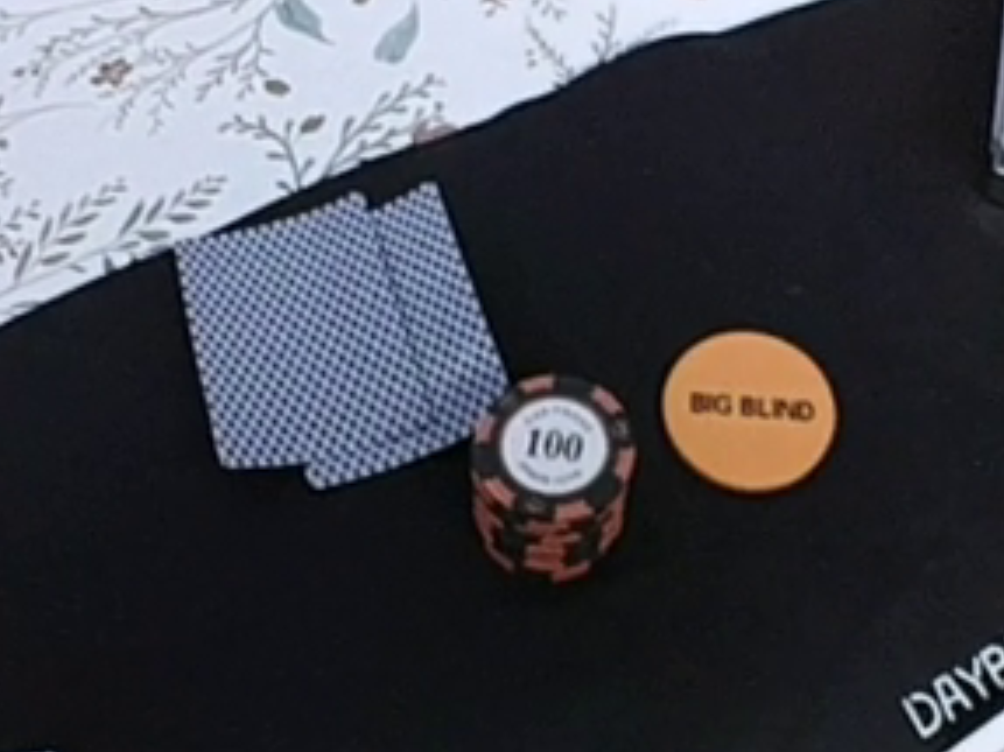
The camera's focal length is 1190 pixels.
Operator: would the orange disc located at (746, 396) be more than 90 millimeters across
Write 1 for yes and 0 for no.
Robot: 0
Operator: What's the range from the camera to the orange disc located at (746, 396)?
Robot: It's 0.330 meters away.
